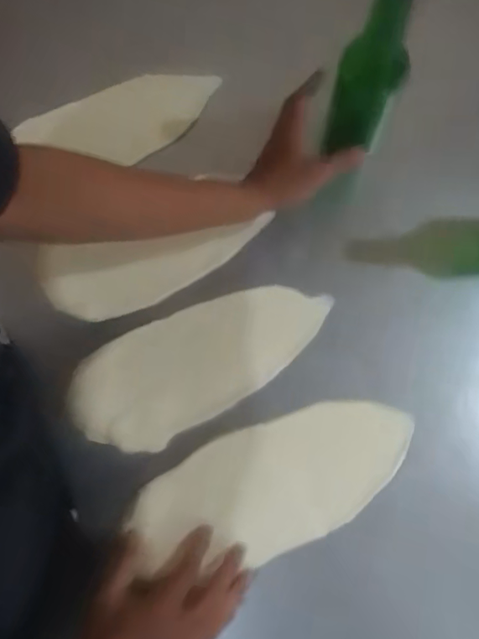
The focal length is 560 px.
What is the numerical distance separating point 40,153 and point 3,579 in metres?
0.38

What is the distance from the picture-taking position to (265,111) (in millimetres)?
892

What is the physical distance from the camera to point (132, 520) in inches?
23.63

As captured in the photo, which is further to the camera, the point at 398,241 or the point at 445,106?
the point at 445,106

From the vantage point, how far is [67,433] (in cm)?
60.9

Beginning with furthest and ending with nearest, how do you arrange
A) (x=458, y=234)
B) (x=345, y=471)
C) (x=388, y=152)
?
(x=388, y=152)
(x=458, y=234)
(x=345, y=471)

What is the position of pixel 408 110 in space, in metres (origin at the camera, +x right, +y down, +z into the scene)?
(0.263, -0.327, 0.848)

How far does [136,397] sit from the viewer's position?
2.076ft

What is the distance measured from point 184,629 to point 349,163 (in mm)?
495

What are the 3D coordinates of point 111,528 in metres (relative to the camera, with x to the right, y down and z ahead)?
(-0.133, 0.215, 0.588)

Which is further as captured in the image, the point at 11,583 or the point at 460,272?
the point at 460,272

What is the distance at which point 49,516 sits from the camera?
0.56 meters

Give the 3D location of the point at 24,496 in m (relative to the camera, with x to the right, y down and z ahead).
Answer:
(-0.213, 0.174, 0.564)

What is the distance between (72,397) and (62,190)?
22.8 cm

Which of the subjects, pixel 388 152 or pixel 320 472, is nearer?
pixel 320 472

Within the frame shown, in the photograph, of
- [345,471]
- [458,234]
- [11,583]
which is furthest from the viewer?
[458,234]

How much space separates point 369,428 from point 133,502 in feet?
0.87

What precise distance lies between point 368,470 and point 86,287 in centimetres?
38.1

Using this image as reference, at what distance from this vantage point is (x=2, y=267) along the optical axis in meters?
0.64

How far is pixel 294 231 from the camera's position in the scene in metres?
0.71

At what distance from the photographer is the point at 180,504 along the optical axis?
610 mm

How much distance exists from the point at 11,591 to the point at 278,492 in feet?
0.89

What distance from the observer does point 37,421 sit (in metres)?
0.60
